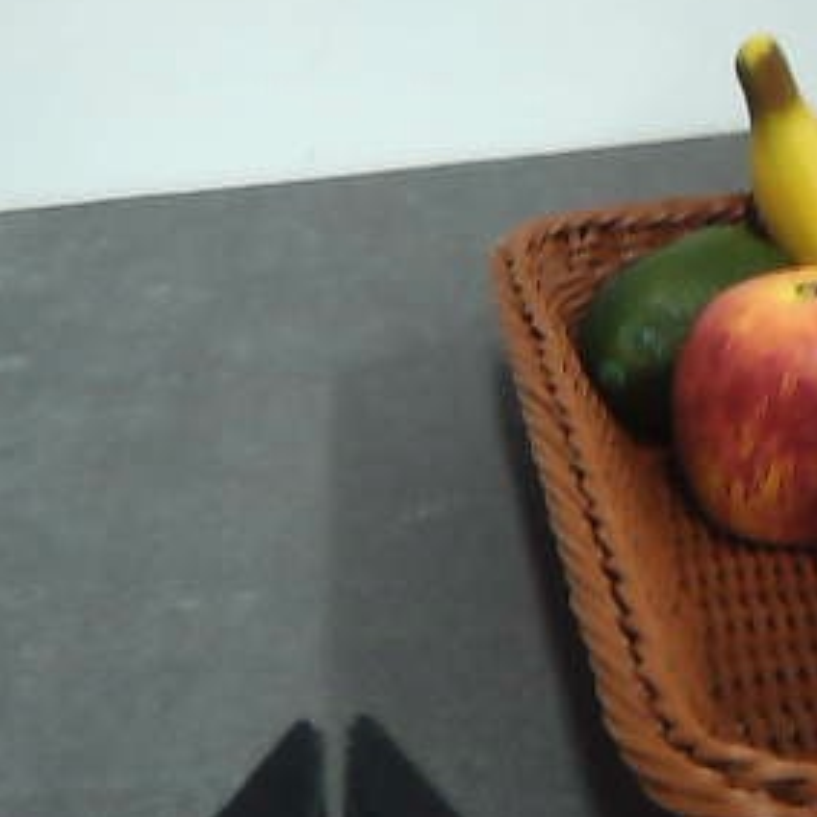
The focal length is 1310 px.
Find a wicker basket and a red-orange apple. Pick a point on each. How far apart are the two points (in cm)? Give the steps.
Wicker basket: at (728, 645), depth ≈ 32.5 cm
Red-orange apple: at (812, 370), depth ≈ 32.2 cm
Offset in the image plane ≈ 7.1 cm
Depth offset = 32.5 - 32.2 = 0.3 cm
Total distance = √(offset in the image plane² + depth offset²) = √(7.1² + 0.3²) = 7.1 cm
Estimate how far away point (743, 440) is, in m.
0.333
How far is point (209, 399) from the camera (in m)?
0.503
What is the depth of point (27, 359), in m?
0.557
